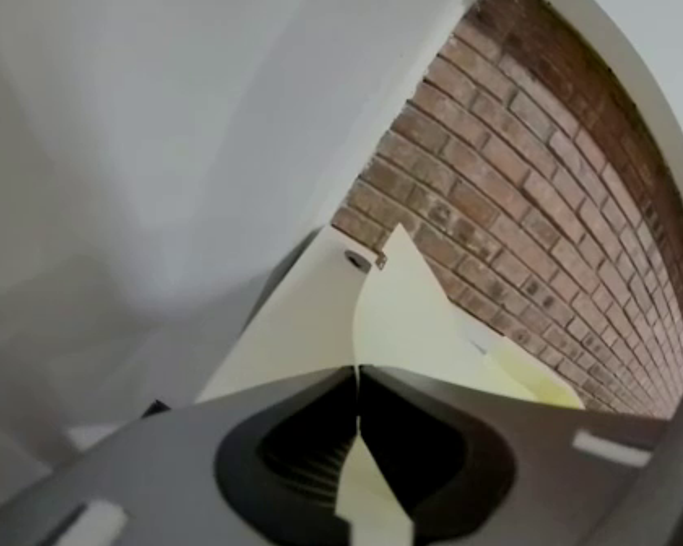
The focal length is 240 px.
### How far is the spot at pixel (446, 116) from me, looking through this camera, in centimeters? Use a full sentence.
The depth of the spot at pixel (446, 116) is 39.7 centimeters.

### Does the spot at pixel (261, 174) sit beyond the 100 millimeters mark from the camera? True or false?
true

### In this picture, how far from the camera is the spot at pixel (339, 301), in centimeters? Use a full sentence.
From where the picture was taken, the spot at pixel (339, 301) is about 31.1 centimeters away.

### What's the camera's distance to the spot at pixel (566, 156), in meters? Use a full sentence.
The spot at pixel (566, 156) has a depth from the camera of 0.386 meters.

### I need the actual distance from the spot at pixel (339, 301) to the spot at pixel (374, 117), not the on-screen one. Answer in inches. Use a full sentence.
distance from the spot at pixel (339, 301) to the spot at pixel (374, 117) is roughly 12.1 inches

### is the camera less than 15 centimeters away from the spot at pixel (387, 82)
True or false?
false

